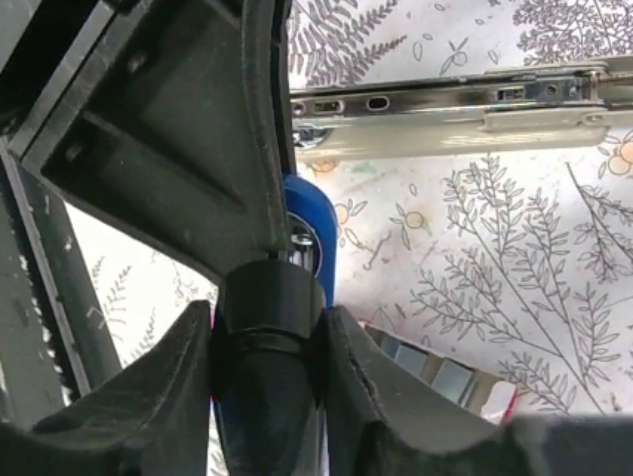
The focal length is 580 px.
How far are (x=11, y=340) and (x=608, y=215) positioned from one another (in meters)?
0.33

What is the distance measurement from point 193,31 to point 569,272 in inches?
7.46

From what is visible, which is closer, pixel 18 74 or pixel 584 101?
pixel 18 74

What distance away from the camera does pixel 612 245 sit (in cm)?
24.7

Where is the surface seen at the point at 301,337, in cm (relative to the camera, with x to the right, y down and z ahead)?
(-0.3, 2.2, 12.7)

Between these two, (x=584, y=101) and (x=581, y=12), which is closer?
(x=584, y=101)

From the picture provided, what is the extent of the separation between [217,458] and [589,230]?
204 millimetres

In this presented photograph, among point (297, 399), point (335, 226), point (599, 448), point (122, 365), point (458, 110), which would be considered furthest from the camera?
point (122, 365)

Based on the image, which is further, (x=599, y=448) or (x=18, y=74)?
(x=18, y=74)

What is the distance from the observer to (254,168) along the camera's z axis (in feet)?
0.47

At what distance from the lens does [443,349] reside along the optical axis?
0.861 ft

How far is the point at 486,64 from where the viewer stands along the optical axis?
10.87 inches

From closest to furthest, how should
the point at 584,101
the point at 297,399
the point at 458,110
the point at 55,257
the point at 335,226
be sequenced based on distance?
the point at 297,399 → the point at 335,226 → the point at 584,101 → the point at 458,110 → the point at 55,257

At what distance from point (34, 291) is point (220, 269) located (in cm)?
23.7

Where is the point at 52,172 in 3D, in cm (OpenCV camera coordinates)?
(-6.6, -1.6, 14.0)

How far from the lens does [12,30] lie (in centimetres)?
11.6

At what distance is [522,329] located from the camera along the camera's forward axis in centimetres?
25.3

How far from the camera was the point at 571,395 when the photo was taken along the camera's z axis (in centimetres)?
24.3

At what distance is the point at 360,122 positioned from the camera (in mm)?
277

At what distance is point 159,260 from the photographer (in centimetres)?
31.8

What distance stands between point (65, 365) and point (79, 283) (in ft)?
0.16

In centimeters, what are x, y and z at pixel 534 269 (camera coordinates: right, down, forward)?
(9.3, 1.3, 25.5)
